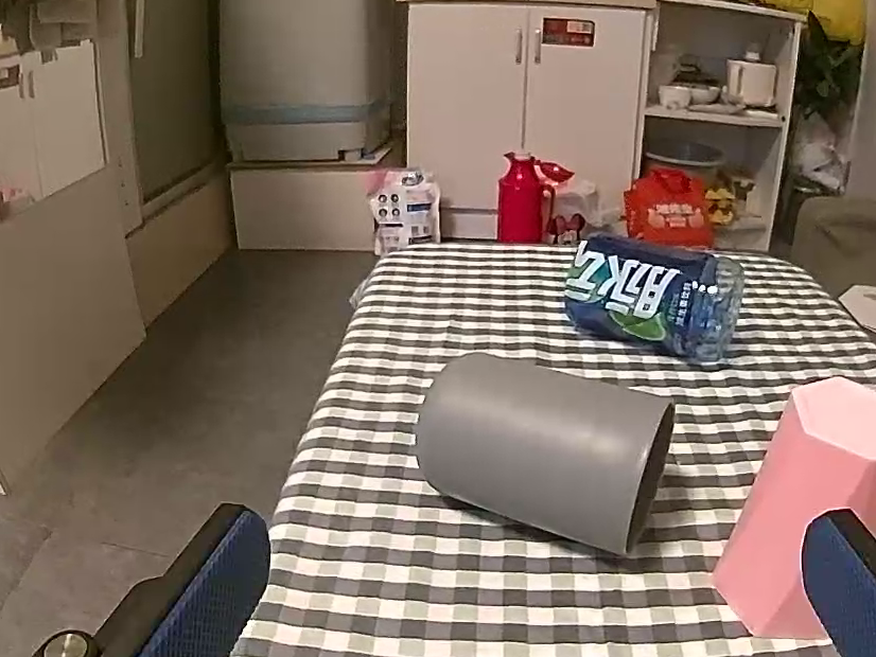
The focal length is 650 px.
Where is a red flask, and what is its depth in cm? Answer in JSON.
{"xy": [525, 196], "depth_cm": 162.5}
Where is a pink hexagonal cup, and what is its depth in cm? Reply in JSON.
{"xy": [843, 445], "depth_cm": 20.4}
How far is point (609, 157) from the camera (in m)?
1.947
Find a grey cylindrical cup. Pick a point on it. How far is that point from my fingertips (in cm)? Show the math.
Where the fingertips would meet: at (532, 496), depth ≈ 13.1 cm
Grey cylindrical cup: at (548, 450), depth ≈ 26.0 cm
Ahead = object depth − fingertip depth = 26.0 − 13.1 = 12.9 cm
Right of the fingertips ≈ 0.6 cm
Down from the fingertips ≈ 1.5 cm
Straight-line distance = √(ahead² + right² + down²) = √(12.9² + 0.6² + 1.5²) = 13.0 cm
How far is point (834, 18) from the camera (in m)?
1.823
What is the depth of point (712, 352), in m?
0.425
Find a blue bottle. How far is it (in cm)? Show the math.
Position in the image: (637, 293)
Edge pixels: (571, 269), (736, 317)
Size in pixels = √((736 − 571)² + (317 − 269)²) = 172 px
Real size ≈ 11.5 cm
Depth = focal length × real size / size in pixels = 650 × 11.5 / 172 = 43.5 cm
